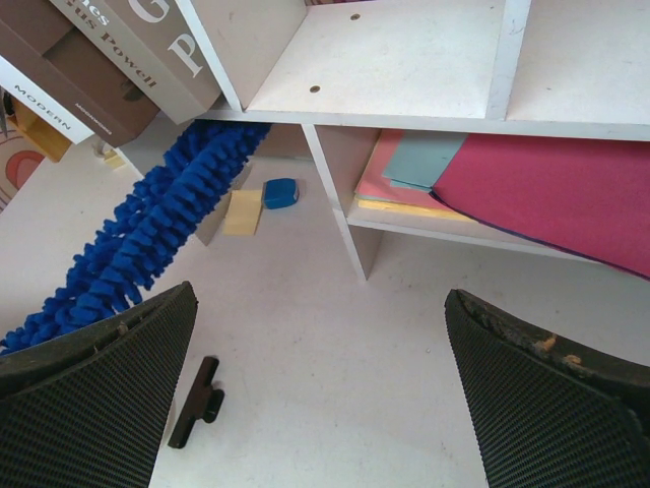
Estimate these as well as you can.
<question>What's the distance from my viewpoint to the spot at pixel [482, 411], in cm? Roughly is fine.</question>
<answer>12 cm</answer>
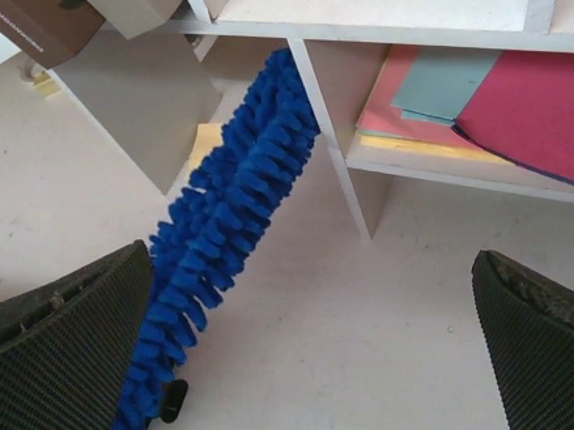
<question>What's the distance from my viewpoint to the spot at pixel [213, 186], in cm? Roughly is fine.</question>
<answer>37 cm</answer>
